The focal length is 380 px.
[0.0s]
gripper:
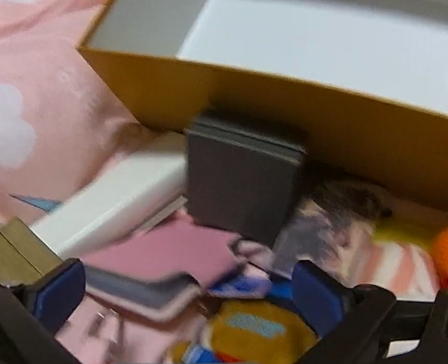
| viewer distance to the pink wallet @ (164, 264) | 22.1 cm |
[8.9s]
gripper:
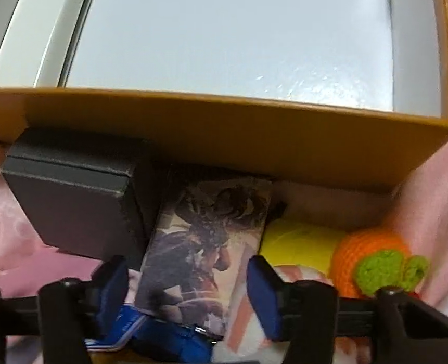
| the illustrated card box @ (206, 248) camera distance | 20.5 cm |
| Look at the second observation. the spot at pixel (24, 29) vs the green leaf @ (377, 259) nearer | the green leaf @ (377, 259) |
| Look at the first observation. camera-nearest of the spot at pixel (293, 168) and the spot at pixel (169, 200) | the spot at pixel (293, 168) |
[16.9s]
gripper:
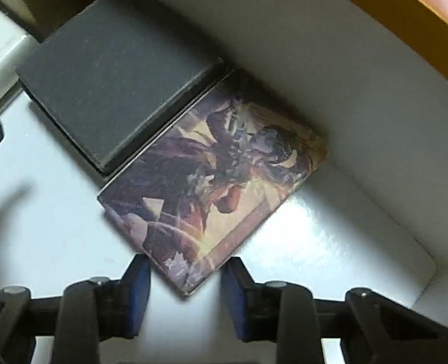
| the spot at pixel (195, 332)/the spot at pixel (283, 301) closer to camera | the spot at pixel (283, 301) |
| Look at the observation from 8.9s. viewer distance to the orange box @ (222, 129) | 14.8 cm |
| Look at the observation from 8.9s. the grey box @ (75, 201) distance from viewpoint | 17.6 cm |
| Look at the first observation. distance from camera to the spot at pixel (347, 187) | 26.6 cm |
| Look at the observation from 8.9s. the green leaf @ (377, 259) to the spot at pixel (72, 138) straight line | 15.3 cm |
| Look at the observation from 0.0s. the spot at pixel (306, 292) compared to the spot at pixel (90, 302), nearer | the spot at pixel (306, 292) |
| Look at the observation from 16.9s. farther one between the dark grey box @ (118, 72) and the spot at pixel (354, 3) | the dark grey box @ (118, 72) |
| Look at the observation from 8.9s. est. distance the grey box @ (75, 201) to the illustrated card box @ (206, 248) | 7.2 cm |
